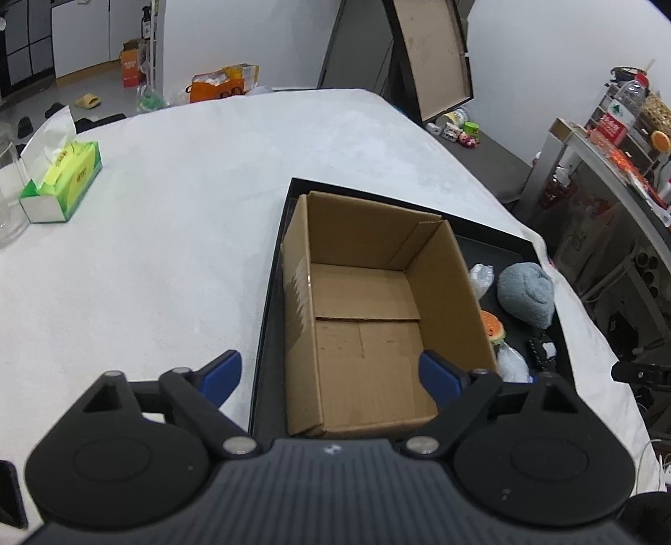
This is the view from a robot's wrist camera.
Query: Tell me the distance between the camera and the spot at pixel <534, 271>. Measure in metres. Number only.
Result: 0.375
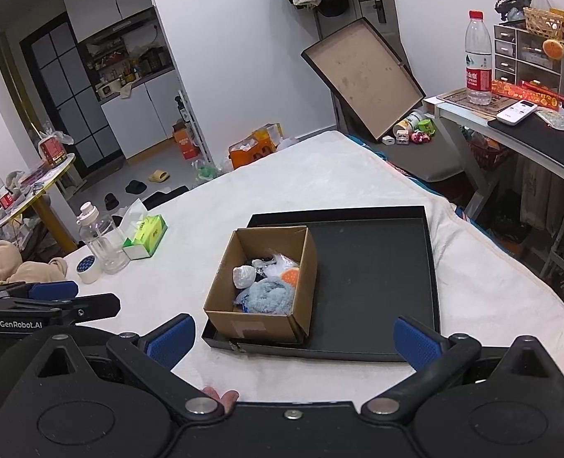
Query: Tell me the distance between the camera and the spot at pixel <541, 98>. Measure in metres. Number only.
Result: 0.510
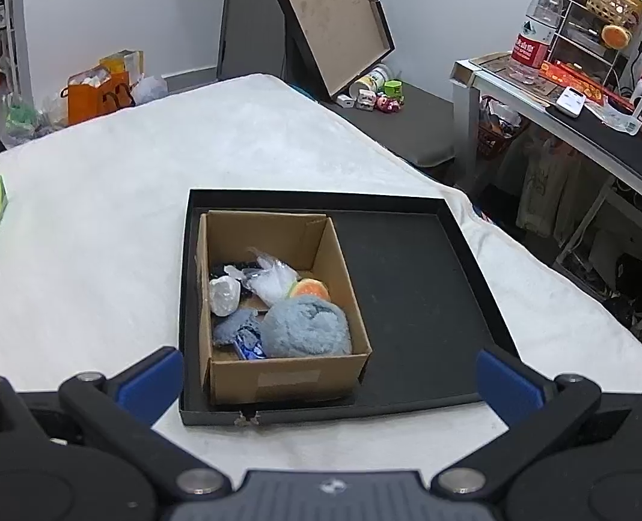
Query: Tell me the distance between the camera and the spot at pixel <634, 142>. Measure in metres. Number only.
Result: 0.675
